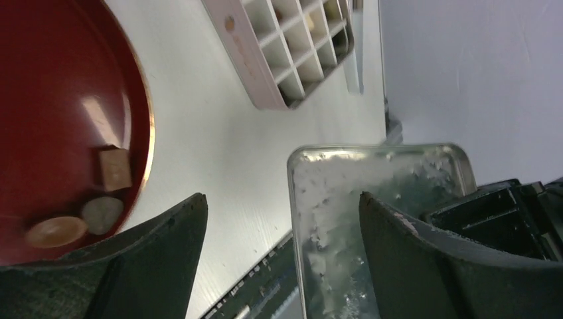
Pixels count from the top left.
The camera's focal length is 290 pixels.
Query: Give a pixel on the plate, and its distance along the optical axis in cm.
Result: (60, 100), 23.0 cm
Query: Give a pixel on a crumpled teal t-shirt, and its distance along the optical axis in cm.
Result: There isn't a crumpled teal t-shirt in this view.
